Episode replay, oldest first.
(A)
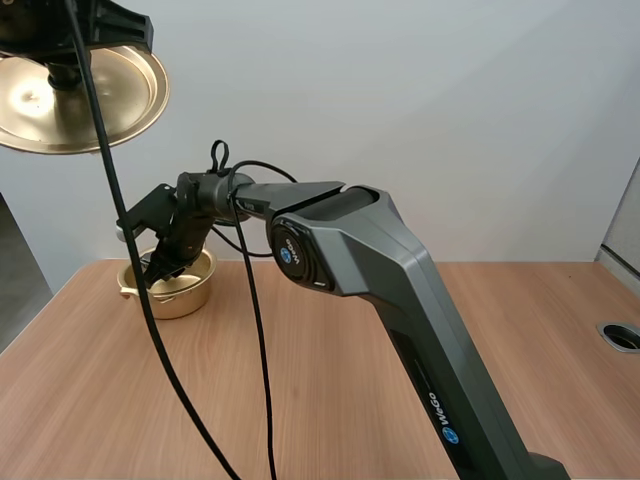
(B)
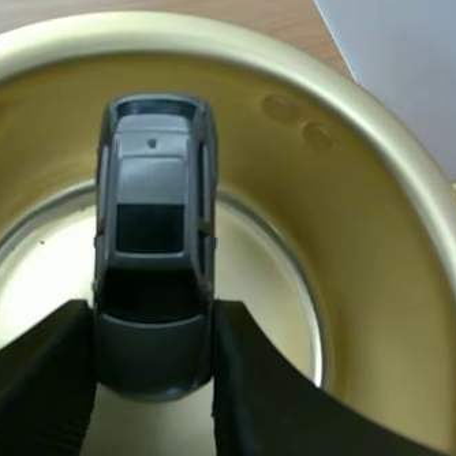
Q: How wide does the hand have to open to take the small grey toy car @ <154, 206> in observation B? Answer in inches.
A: ~0.9 in
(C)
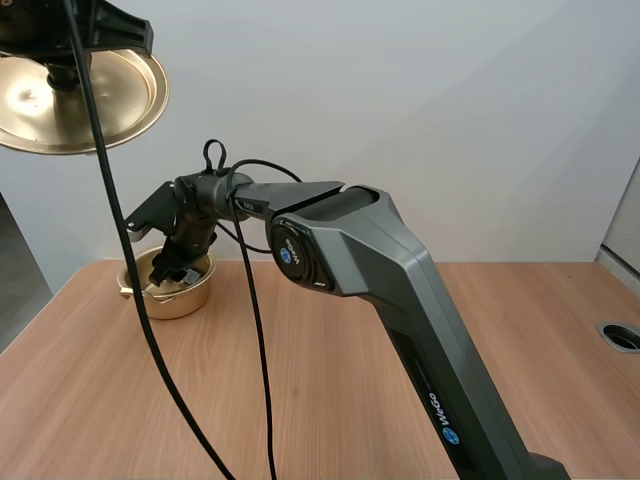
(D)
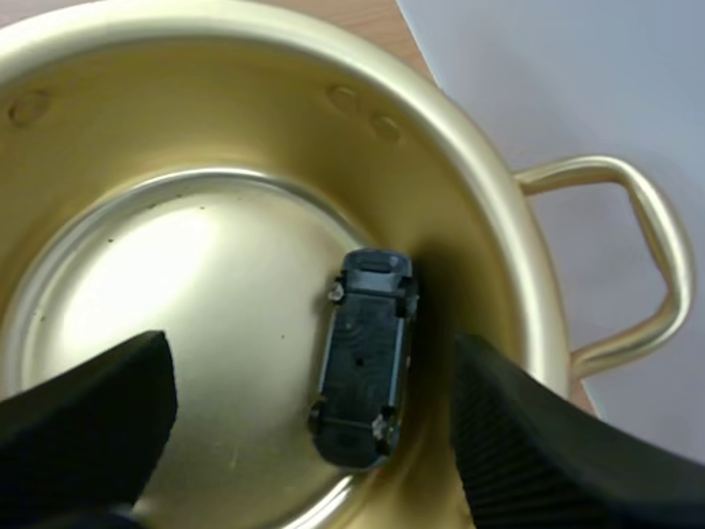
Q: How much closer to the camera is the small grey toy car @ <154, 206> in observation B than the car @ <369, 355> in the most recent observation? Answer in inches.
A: 2.2 in
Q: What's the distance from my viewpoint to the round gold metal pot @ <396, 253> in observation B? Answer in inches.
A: ~5.7 in
